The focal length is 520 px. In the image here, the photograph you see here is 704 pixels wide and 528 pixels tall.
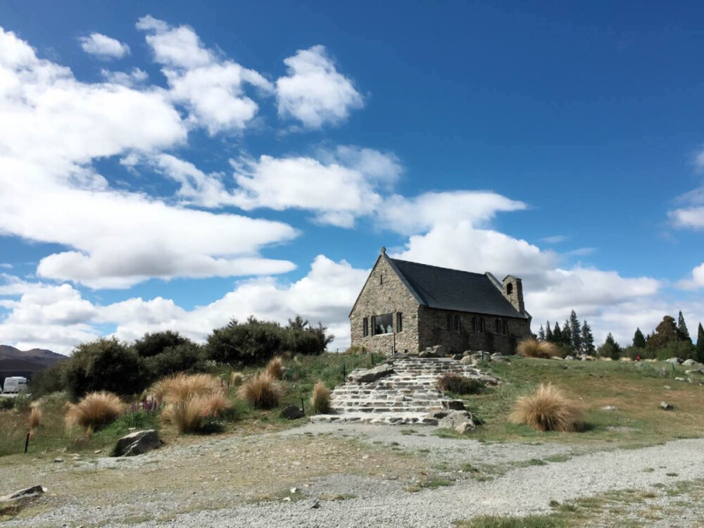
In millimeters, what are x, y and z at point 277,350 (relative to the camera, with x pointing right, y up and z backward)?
(-4217, -4890, -29500)

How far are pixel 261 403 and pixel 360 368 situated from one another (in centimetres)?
775

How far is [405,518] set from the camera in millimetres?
5922

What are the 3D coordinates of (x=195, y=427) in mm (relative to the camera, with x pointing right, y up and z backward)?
(-4099, -4284, -13727)

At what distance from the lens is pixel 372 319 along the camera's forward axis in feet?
112

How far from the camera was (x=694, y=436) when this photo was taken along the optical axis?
1378 centimetres

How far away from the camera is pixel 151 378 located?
24266 mm

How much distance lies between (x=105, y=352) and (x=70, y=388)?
6.53ft

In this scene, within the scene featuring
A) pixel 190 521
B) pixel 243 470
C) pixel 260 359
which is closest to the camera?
pixel 190 521

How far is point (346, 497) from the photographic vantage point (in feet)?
23.4

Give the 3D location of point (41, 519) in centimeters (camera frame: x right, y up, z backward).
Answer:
(-375, -308, -633)

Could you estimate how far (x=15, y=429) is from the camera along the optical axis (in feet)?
48.1

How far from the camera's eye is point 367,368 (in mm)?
24078

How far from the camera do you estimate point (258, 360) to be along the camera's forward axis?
28625 mm

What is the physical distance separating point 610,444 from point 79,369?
20368mm

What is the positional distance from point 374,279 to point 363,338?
393 cm

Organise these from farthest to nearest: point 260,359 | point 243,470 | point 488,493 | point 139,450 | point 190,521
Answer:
point 260,359, point 139,450, point 243,470, point 488,493, point 190,521

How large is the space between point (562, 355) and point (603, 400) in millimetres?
16992

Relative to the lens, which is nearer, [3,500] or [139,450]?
[3,500]

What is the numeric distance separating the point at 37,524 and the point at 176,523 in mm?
1651

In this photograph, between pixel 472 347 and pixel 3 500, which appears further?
pixel 472 347

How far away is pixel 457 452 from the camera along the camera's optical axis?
1084 cm

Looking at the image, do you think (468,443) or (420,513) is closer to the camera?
(420,513)
